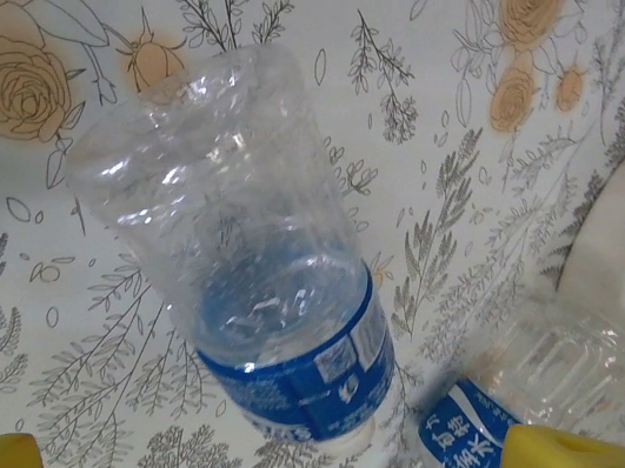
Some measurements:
Q: On which side of the blue label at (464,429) does the gripper appear in the picture, right or left?
A: left
Q: Straight-line distance from the fingertips of the gripper to the bottle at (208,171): greater than 80 mm? (yes/no)
A: yes
Q: As seen in the frame, should the blue label be carried up or down to reach the bottle?
A: up
